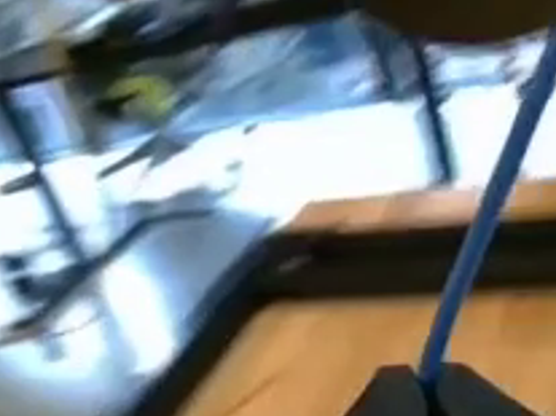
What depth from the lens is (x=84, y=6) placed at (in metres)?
2.54

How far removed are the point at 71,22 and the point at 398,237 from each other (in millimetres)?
2000

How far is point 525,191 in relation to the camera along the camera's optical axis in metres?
0.65

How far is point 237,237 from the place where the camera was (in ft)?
9.66

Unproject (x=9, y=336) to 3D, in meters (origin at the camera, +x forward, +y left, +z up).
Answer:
(2.771, 0.845, -0.410)

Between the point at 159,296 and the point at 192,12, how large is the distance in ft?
3.29

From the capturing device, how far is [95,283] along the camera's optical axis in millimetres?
2966

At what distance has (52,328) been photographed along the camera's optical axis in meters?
2.71

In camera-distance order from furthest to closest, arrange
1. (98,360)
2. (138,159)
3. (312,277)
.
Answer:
(138,159)
(98,360)
(312,277)

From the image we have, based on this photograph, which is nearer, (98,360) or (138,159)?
(98,360)

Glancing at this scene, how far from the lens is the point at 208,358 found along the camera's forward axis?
1.916 ft

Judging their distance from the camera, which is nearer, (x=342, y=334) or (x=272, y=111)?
(x=342, y=334)

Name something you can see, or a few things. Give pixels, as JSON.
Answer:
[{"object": "thin blue cord", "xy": [498, 181]}]

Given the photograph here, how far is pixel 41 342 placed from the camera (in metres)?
2.66

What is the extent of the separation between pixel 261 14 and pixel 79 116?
167.4 centimetres

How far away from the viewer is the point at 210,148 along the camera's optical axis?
357.5 centimetres

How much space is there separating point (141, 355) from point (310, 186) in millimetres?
990

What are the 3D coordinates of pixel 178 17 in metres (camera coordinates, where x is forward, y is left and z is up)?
(1.998, 0.220, 0.424)
